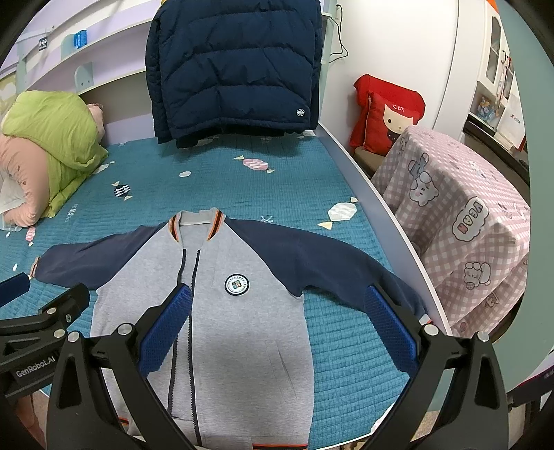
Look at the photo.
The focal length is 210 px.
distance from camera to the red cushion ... 852 millimetres.
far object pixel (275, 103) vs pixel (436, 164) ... Pixel (275, 103).
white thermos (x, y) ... White thermos not found.
